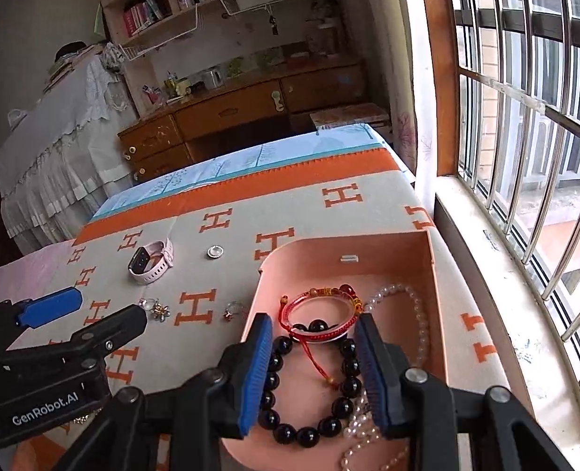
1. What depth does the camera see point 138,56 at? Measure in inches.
Roughly 44.6 inches
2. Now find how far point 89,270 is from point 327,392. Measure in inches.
Roughly 17.3 inches
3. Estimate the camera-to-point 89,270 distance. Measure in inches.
Roughly 16.0 inches
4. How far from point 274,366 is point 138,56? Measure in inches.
Roughly 63.3 inches
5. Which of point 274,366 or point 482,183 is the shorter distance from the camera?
Point 274,366
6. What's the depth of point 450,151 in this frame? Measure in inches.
Roughly 34.0 inches
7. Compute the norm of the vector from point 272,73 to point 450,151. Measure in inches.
Roughly 32.1 inches
